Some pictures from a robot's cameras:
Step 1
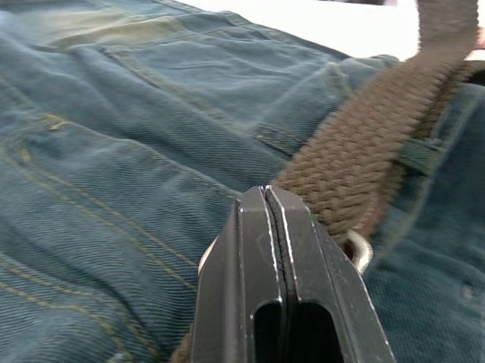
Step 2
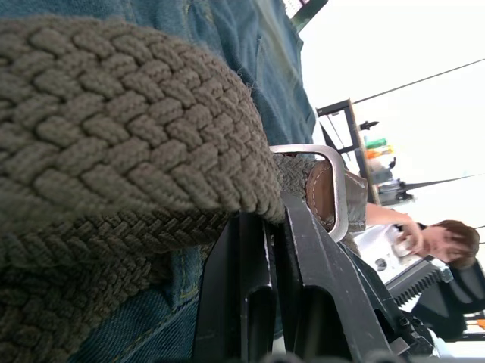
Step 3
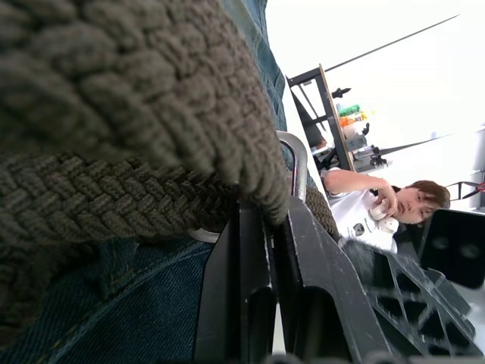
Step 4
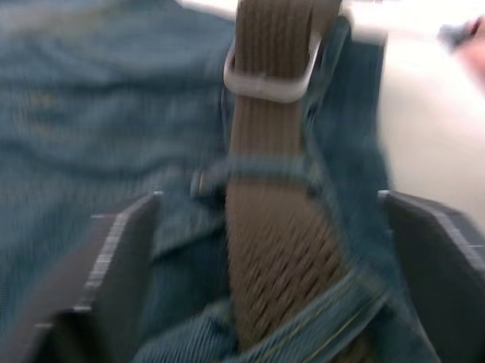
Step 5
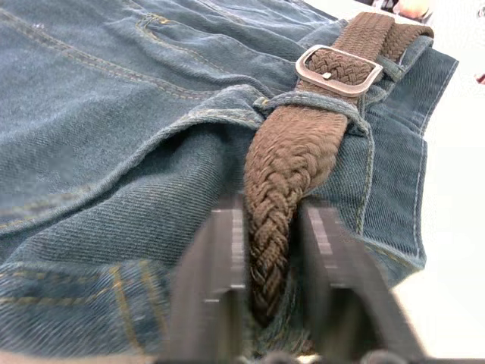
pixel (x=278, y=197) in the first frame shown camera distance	3.3 inches
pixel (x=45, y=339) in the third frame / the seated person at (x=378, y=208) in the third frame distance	46.7 inches
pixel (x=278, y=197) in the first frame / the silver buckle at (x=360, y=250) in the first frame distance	1.2 inches
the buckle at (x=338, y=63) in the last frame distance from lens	5.1 inches
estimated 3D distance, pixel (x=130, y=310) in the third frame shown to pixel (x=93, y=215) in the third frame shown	1.9 inches
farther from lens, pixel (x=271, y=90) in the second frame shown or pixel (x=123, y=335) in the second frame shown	pixel (x=271, y=90) in the second frame shown
